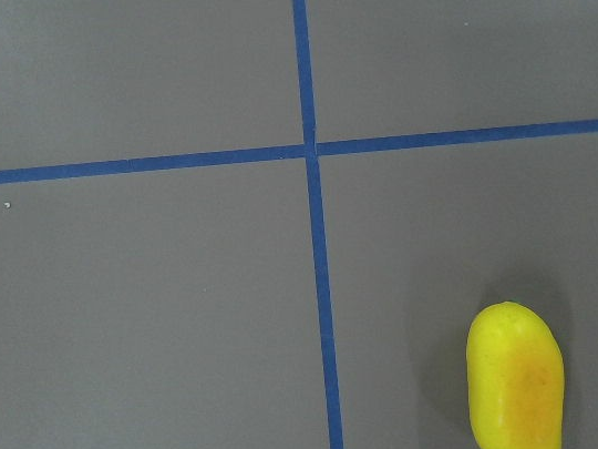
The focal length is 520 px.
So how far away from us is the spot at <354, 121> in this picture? 38.5 centimetres.
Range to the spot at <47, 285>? 37.7 centimetres.
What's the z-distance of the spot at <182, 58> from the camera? 38.4 centimetres.
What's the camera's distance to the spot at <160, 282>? 37.9 centimetres.
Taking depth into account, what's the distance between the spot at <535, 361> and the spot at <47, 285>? 34.4 centimetres.
